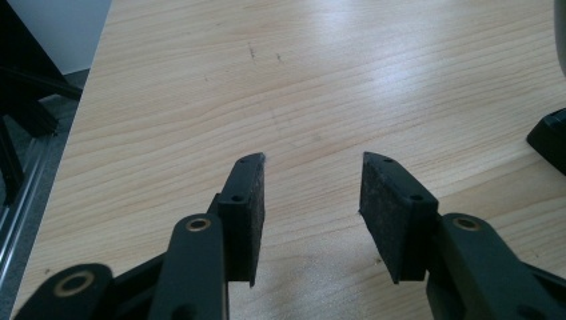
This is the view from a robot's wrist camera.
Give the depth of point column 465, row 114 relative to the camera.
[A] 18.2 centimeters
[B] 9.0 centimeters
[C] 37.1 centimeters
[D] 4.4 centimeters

A

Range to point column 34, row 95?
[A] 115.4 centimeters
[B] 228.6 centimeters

A

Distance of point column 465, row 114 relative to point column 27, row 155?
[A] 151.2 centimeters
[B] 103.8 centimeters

A

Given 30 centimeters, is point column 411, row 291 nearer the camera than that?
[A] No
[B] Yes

B

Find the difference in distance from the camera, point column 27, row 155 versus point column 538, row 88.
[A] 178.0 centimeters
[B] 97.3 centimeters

B

